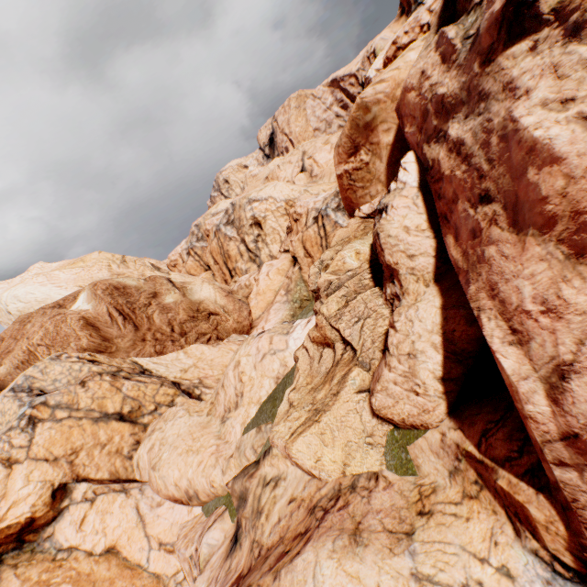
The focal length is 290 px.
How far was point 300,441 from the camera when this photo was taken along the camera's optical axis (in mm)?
7094

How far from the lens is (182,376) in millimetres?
20500

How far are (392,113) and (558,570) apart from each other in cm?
860

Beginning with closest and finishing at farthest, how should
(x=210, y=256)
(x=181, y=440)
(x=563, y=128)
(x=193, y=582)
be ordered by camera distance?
(x=563, y=128)
(x=193, y=582)
(x=181, y=440)
(x=210, y=256)

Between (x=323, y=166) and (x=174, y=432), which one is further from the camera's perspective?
(x=323, y=166)

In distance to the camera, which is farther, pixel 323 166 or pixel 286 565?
pixel 323 166

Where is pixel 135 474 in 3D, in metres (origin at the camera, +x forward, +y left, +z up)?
(14.09, 7.60, -8.70)

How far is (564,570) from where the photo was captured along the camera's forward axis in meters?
3.24

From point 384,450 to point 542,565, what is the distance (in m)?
2.71

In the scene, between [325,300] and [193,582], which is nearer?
[325,300]

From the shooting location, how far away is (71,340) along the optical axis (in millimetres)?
18500

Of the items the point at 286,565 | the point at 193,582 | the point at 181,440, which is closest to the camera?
the point at 286,565

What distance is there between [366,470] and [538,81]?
6630 mm

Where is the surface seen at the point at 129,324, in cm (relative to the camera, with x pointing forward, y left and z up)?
(2100, 1171, -220)

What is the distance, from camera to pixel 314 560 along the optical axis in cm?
435

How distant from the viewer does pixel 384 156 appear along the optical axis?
7793mm

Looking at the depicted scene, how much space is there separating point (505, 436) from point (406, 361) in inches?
67.4

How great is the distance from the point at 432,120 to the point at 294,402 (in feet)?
24.4

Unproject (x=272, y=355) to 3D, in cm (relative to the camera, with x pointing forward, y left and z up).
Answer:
(1266, 89, -267)

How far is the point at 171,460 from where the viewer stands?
11.8 meters

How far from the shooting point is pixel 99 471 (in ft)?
43.7

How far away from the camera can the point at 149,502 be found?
477 inches

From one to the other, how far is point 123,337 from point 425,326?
68.7 ft
